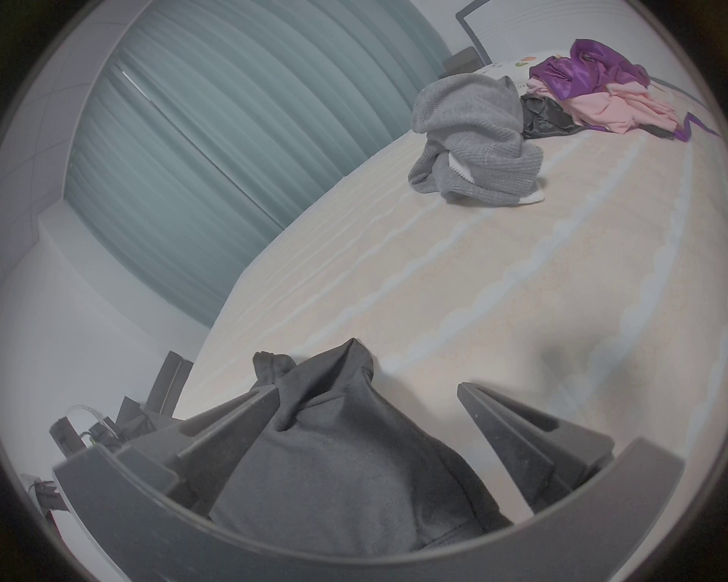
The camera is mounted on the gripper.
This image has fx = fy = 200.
- Report the depth value at the point at <521, 357>. Round it.
- 3 inches
- i need the depth for the point at <316, 245>
Round it.
- 17 inches
- How far does the point at <438, 283> lie from the point of view of this shot? Round it.
- 6 inches
- Which one is less deep in the scene, the point at <234, 289> or the point at <301, 398>?
- the point at <301, 398>
- please estimate depth for the point at <314, 362>
Round it.
- 6 inches
- What's the camera depth reading for the point at <523, 388>? Round it.
- 3 inches
- Using depth, how far is the point at <314, 362> from the point at <521, 357>? Round it.
- 6 inches
